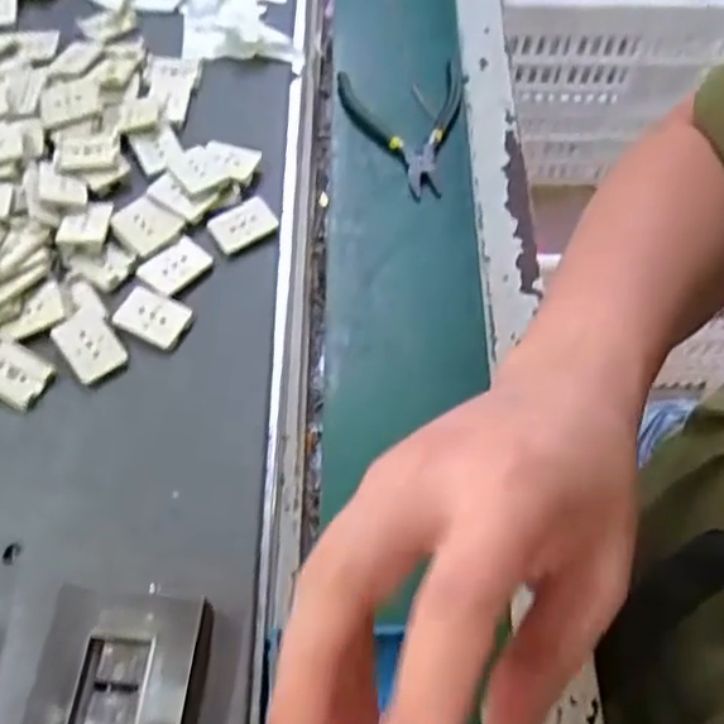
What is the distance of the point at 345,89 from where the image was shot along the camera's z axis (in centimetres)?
57.2

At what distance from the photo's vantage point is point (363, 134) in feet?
1.79

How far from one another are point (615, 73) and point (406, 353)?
619 millimetres

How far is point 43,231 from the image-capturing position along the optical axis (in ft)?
1.48

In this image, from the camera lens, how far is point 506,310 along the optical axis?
494mm

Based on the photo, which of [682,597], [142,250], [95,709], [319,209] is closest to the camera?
[95,709]

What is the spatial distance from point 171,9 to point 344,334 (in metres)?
0.27

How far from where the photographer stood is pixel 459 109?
58.1 cm

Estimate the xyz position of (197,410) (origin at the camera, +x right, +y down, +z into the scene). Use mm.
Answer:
(-88, 26, 426)

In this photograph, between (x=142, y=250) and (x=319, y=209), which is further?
(x=319, y=209)

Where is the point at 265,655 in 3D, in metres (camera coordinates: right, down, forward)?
(-0.045, 0.139, 0.376)

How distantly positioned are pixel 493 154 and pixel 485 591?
436 millimetres

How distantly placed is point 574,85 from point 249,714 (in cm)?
82.0

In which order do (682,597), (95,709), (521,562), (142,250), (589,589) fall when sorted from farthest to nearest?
1. (142,250)
2. (682,597)
3. (95,709)
4. (589,589)
5. (521,562)

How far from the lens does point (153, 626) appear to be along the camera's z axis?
345mm

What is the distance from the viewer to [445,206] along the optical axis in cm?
53.3

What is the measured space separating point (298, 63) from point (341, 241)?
14.0 cm

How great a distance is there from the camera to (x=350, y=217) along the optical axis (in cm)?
52.5

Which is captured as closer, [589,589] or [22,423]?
[589,589]

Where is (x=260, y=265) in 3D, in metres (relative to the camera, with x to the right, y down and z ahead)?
(-0.060, -0.058, 0.471)

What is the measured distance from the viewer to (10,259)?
1.441ft

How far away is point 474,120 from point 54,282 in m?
0.31
